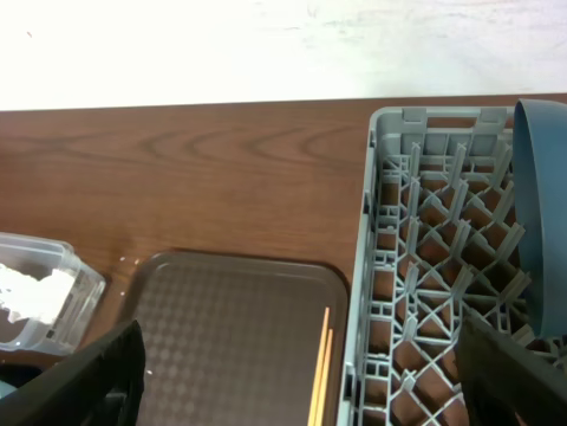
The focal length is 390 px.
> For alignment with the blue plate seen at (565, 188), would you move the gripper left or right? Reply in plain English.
In the photo, the blue plate seen at (565, 188) is found to the right of the gripper.
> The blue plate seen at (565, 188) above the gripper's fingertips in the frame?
Yes.
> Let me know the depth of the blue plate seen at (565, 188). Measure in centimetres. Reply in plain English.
From the look of it, the blue plate seen at (565, 188) is 24.0 centimetres from the camera.
